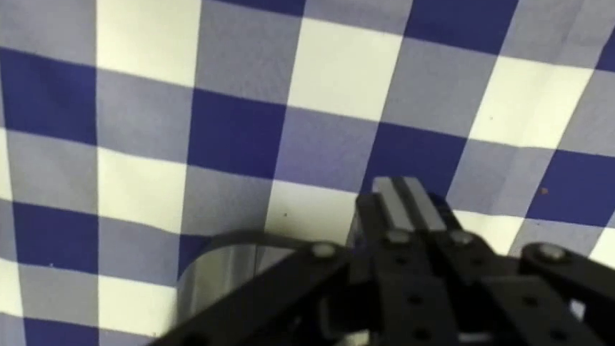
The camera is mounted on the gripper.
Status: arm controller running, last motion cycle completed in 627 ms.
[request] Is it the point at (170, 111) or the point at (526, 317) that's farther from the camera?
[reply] the point at (170, 111)
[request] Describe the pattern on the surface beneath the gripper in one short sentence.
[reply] It has a blue and white checkered pattern.
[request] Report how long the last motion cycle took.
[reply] 627 ms
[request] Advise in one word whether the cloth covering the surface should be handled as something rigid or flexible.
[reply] Flexible
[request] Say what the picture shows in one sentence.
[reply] A dark, blurry gripper is over a blue and white checked cloth, with a shiny rounded metallic object partly visible at the bottom.
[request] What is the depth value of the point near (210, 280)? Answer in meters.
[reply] 0.241 meters
